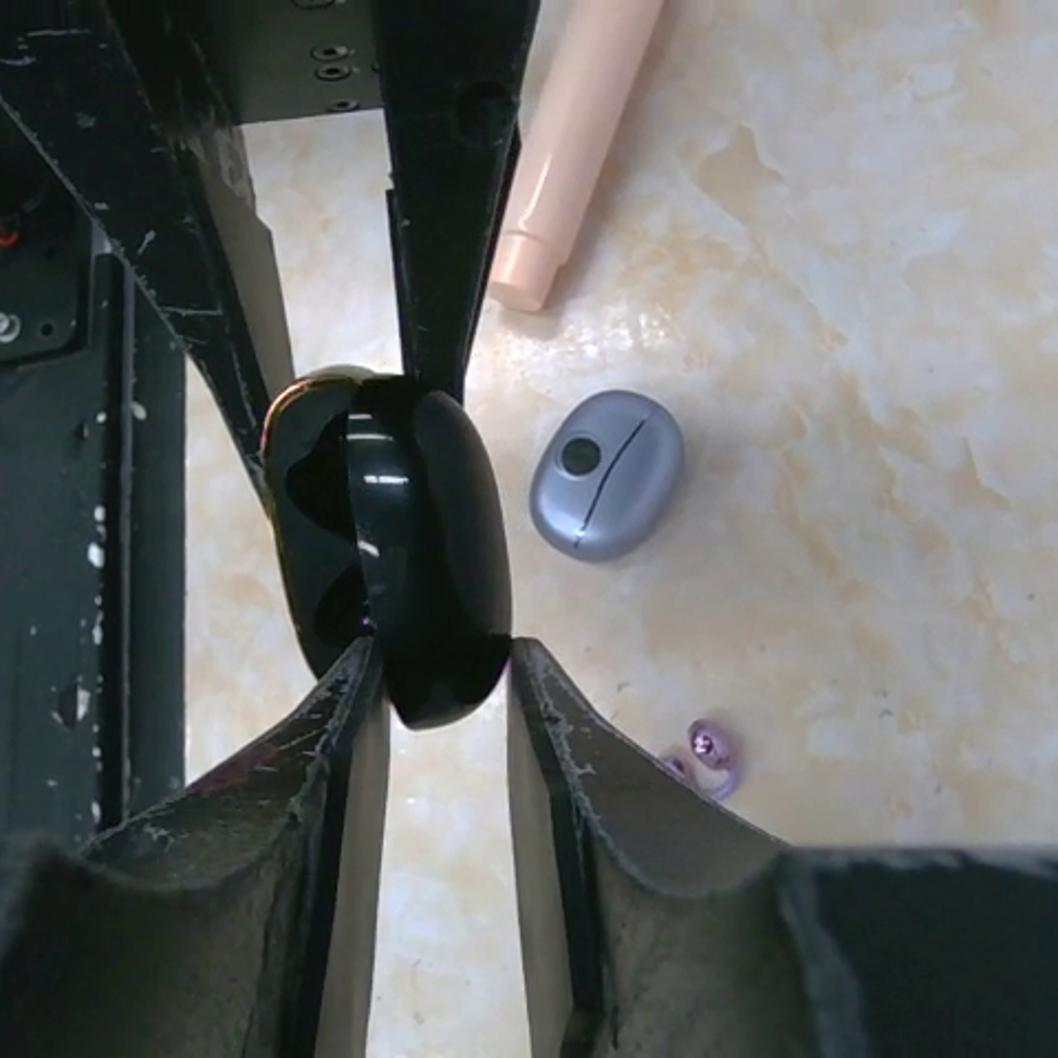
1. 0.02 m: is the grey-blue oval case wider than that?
yes
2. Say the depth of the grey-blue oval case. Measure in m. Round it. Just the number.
0.33
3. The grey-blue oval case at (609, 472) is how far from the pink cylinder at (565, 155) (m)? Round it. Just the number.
0.13
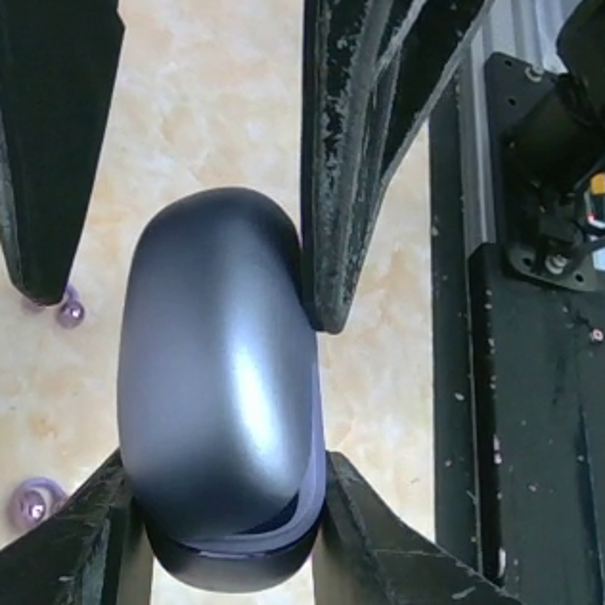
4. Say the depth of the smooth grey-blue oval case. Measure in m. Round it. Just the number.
0.11
